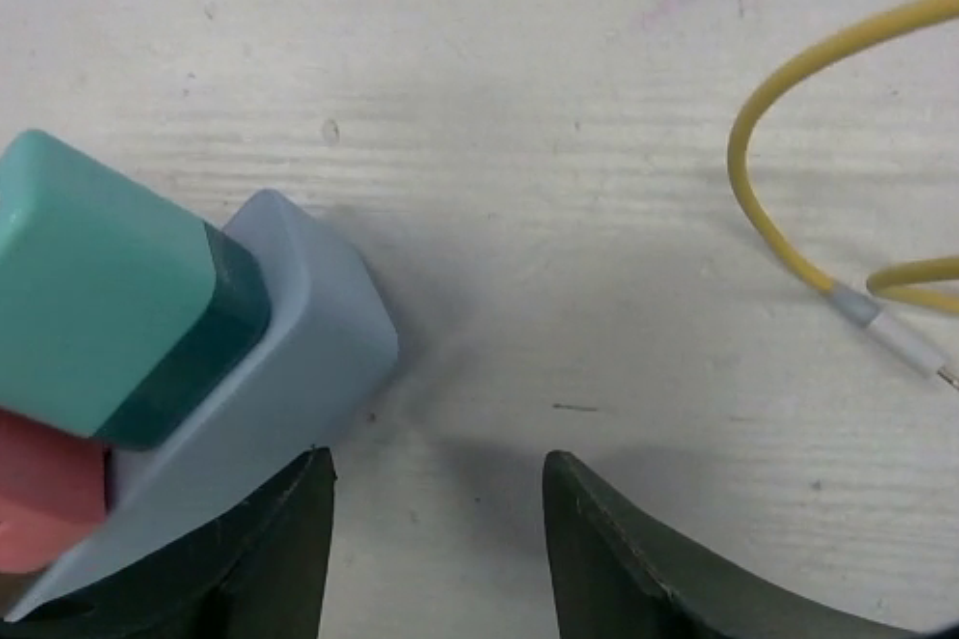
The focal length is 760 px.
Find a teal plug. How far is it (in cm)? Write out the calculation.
Location: (78, 304)
Edge pixels: (27, 415), (152, 191)
Size in the image = √((152 - 27)² + (415 - 191)²) = 257 px
Real size ≈ 4.2 cm
Depth = focal length × real size / size in the image = 760 × 4.2 / 257 = 12.4 cm
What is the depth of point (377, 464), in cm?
18.1
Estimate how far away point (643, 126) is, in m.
0.15
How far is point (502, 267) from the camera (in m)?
0.17
